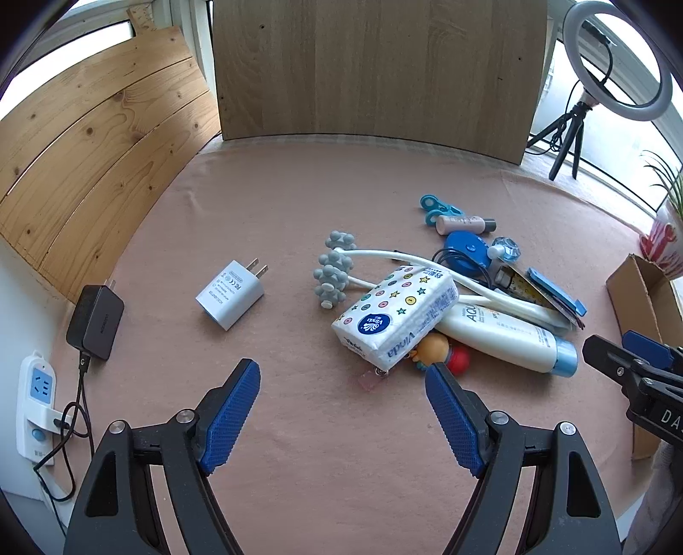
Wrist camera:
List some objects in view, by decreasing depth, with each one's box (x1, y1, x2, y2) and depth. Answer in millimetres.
- blue scissors: [420, 195, 465, 226], 267 mm
- blue tape measure: [444, 231, 491, 277], 232 mm
- white power adapter: [196, 258, 268, 331], 187 mm
- colorful round toy: [409, 331, 470, 376], 173 mm
- white lotion bottle: [435, 303, 578, 377], 161 mm
- white tissue pack: [332, 265, 458, 371], 150 mm

